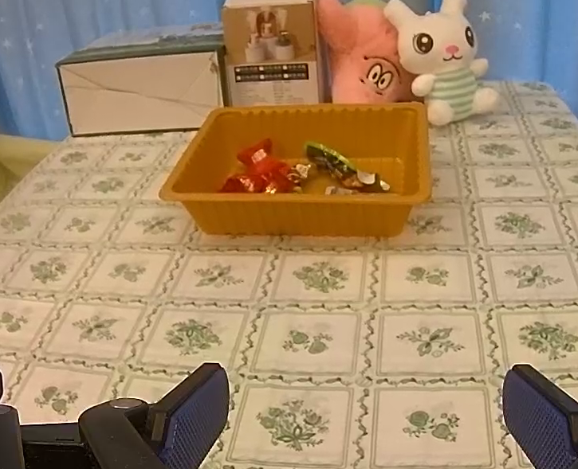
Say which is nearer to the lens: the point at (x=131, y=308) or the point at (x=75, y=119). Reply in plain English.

Between the point at (x=131, y=308) and the point at (x=75, y=119), the one closer to the camera is the point at (x=131, y=308).

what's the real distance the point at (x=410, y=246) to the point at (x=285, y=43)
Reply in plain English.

The direct distance between the point at (x=410, y=246) and the point at (x=285, y=43) works out to 15.3 inches.

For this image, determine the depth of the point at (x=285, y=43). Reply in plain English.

From where the picture was taken, the point at (x=285, y=43) is about 32.4 inches away.

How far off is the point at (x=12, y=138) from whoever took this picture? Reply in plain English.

The camera sees the point at (x=12, y=138) at a depth of 57.9 inches.

